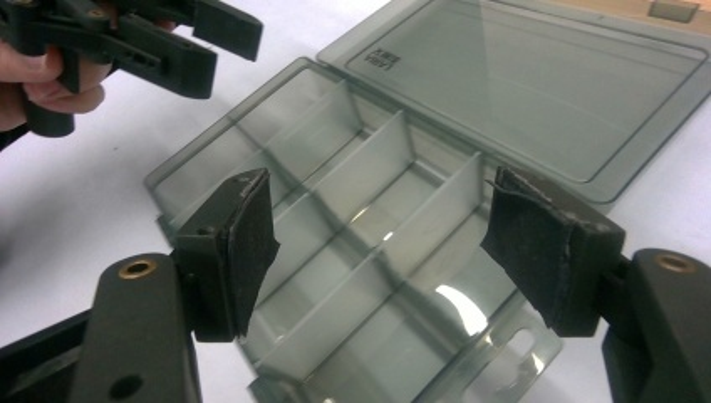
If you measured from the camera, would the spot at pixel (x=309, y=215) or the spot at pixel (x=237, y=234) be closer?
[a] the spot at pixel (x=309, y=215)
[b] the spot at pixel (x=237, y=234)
b
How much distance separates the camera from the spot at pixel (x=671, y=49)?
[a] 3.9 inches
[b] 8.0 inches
b
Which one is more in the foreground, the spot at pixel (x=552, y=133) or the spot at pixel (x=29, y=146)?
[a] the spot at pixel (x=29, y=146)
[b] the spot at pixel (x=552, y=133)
b
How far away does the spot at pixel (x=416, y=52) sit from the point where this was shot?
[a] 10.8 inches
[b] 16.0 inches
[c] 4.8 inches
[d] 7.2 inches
a
